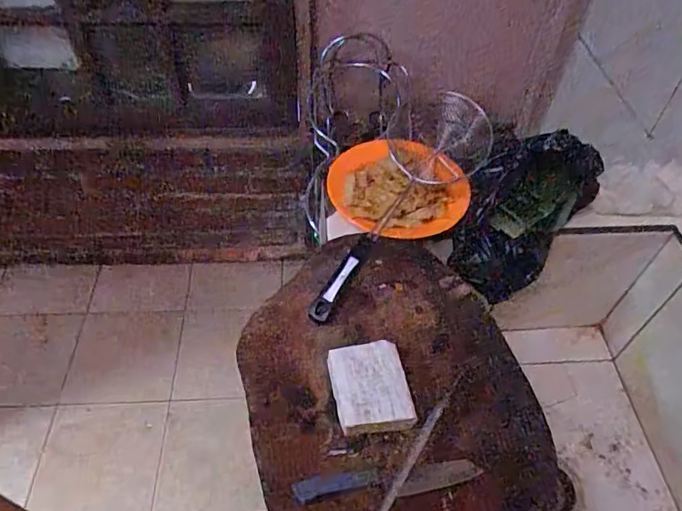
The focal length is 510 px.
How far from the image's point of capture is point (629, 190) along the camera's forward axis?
30.21 inches

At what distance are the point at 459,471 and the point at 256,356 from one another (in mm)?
252

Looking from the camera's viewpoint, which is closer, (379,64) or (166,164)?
(379,64)

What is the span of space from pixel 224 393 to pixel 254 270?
1.342 feet

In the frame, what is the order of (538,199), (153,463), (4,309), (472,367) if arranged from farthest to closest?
(4,309), (153,463), (538,199), (472,367)

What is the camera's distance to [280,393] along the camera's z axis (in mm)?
568

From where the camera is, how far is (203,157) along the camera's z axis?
53.85 inches

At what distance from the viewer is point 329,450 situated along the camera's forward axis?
20.85 inches

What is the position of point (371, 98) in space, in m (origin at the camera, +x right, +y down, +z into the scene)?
(0.072, -0.376, 1.227)

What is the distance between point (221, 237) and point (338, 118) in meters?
0.53

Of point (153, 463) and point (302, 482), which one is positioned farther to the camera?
point (153, 463)

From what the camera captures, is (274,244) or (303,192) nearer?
(303,192)

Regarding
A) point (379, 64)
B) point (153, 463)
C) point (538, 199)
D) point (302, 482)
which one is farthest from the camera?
point (153, 463)

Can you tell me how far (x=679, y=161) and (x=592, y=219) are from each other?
193mm

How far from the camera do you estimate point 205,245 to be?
157.2 cm

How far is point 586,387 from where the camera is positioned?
90.4 cm

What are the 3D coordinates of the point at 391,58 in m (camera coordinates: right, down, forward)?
(0.109, -0.424, 1.103)

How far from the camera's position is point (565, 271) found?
2.753ft

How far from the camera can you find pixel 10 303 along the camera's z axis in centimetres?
148.6

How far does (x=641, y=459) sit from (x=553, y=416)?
14.0 centimetres

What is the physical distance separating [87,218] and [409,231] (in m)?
1.11

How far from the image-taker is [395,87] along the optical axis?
1191 mm

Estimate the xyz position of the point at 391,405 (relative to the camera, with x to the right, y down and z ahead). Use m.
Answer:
(0.052, 0.155, 0.529)
